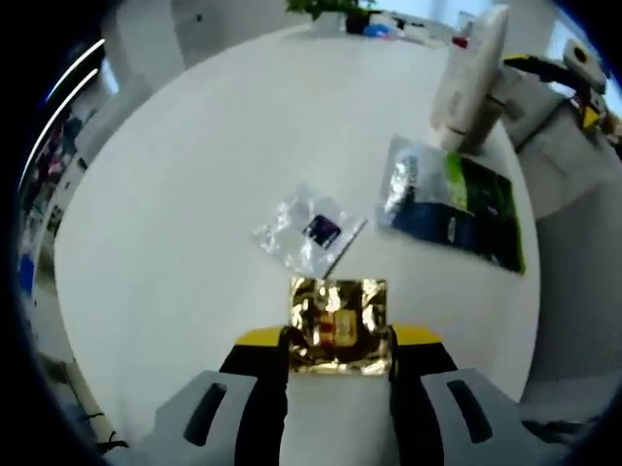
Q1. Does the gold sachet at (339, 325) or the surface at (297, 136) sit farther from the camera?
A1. the surface at (297, 136)

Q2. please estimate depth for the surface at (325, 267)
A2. 0.139 m

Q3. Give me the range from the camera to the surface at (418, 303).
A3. 0.126 m

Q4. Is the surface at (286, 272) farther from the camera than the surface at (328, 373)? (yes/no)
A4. yes

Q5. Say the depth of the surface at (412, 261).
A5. 0.139 m

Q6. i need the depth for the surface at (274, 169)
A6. 0.179 m

